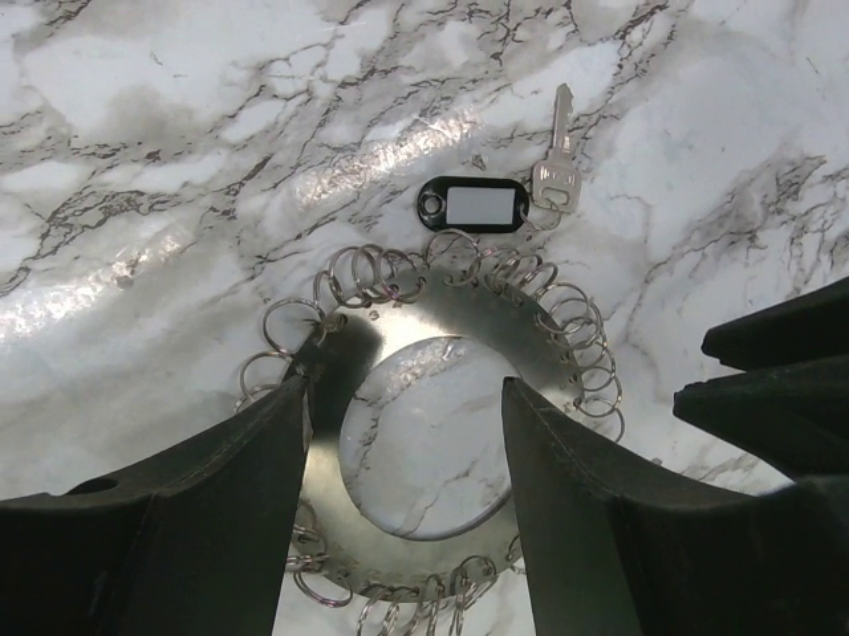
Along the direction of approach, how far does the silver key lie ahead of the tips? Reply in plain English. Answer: To be level with the silver key, the gripper must still advance 114 mm.
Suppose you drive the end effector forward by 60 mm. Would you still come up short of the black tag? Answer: yes
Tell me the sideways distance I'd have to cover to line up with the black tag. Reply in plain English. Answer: The left/right displacement of the black tag relative to the tool tip is 25 mm right.
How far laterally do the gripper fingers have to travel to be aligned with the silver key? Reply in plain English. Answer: To line the gripper up with the silver key, it needs to move 62 mm right.
